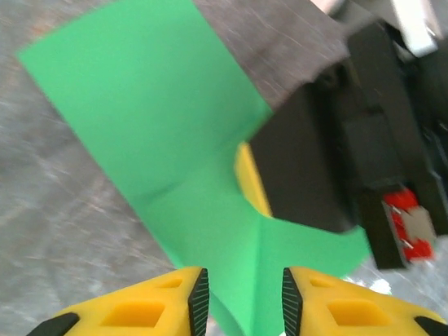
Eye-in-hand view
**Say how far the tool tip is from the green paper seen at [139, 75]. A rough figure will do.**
13 centimeters.

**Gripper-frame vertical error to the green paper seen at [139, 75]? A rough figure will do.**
Up 4 centimeters.

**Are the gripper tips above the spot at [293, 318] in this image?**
Yes.

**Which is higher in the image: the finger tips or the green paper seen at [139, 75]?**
The green paper seen at [139, 75].

